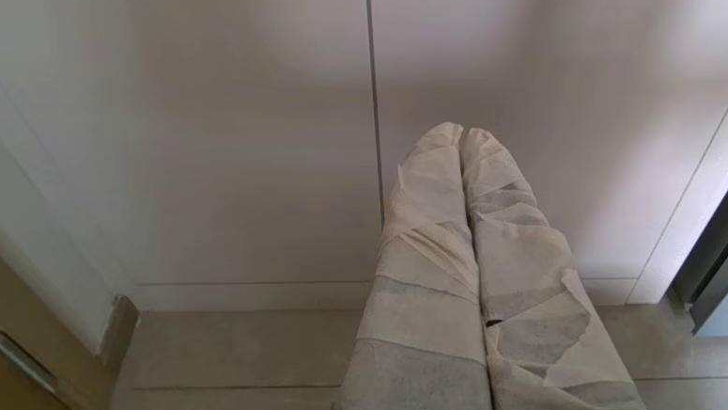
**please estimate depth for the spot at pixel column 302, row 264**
About 1.088 meters from the camera.

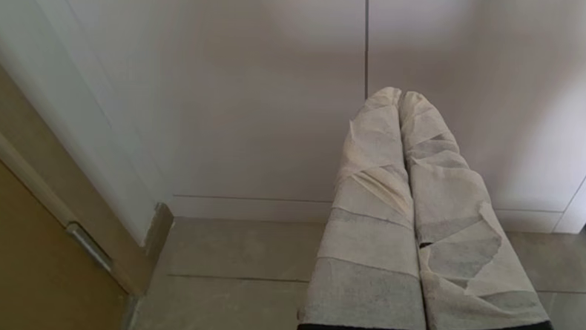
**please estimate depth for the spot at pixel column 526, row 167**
About 0.956 meters from the camera.

